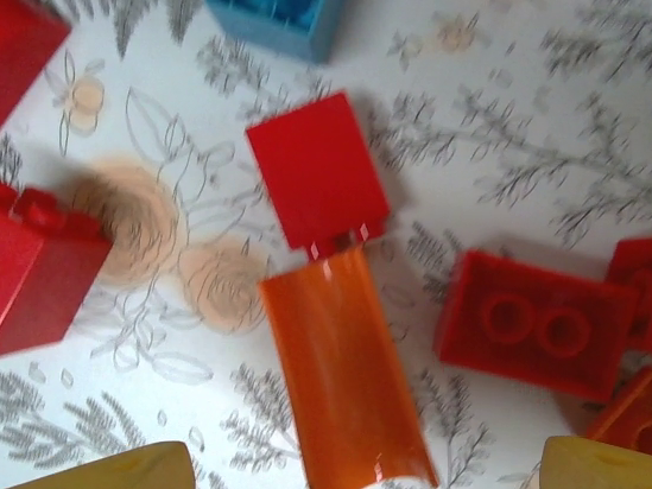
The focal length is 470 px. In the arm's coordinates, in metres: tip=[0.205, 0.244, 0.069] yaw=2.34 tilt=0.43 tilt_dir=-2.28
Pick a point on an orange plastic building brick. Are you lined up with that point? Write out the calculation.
Orange plastic building brick: pixel (356, 424)
Spot straight below the gripper: (371, 415)
Offset right in the picture ~ -0.004 m
Offset up in the picture ~ -0.003 m
Picture right, in the arm's axes = (cos(yaw), sin(yaw)) = (cos(2.34), sin(2.34)) = (-0.696, 0.718)
Picture up, in the arm's axes = (-sin(yaw), cos(yaw)) = (-0.718, -0.696)
Move = offset right * picture right + offset up * picture up = -0.004 * (-0.696, 0.718) + (-0.003) * (-0.718, -0.696) = (0.005, -0.001) m
New position = tip + move = (0.205, 0.244) + (0.005, -0.001) = (0.210, 0.243) m
Distance to move = sqrt(0.005**2 + (-0.001)**2) = 0.005 m
Lined up (within 0.02 m)? 0.005 < 0.02, so yes
